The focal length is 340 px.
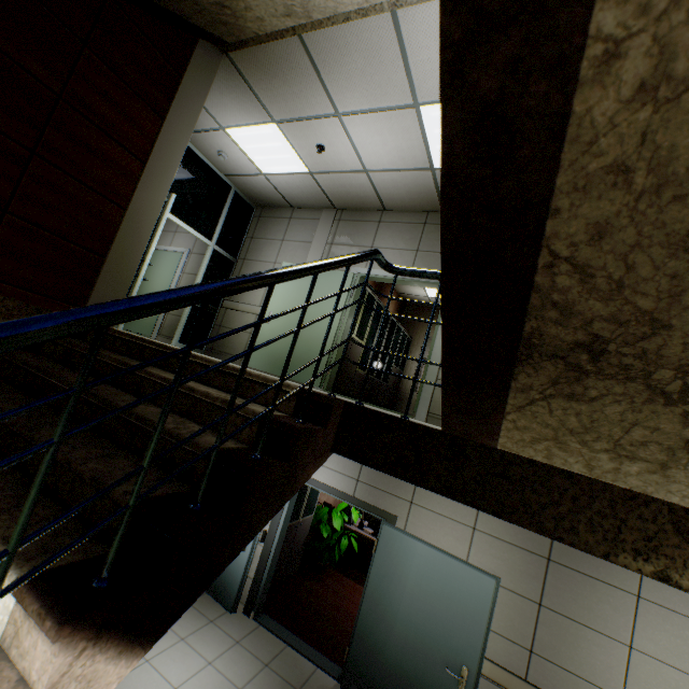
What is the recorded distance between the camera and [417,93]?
3.66 m

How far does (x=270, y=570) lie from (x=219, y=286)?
556cm

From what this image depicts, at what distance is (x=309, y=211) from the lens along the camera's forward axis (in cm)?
673

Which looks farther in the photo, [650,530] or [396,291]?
[396,291]

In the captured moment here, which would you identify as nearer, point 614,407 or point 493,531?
point 614,407

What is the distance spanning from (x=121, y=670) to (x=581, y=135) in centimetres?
177

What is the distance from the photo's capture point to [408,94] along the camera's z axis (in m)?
3.70

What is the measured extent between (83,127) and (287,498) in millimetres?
3404

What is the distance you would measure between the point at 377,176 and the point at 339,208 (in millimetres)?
1347

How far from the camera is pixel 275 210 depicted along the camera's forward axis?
23.3 ft

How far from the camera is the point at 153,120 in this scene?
334cm

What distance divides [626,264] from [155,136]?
4.07 metres

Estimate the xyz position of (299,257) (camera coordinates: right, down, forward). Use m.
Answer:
(-0.85, -1.64, 6.53)

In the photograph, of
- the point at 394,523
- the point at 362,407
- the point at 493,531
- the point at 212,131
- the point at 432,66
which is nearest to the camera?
the point at 362,407

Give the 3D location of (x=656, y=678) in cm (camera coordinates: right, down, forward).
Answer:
(304, 327, 337)

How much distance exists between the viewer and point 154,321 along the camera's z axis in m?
7.72

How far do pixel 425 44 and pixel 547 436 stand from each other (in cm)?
363

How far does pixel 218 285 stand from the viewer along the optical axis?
1.14m

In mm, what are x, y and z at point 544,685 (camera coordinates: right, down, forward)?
(2130, 3634, 3674)

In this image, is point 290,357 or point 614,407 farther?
point 290,357

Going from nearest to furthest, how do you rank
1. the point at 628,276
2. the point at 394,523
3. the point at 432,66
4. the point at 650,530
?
the point at 628,276
the point at 650,530
the point at 432,66
the point at 394,523

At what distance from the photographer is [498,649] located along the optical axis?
390 cm

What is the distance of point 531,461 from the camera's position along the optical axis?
1.57 meters
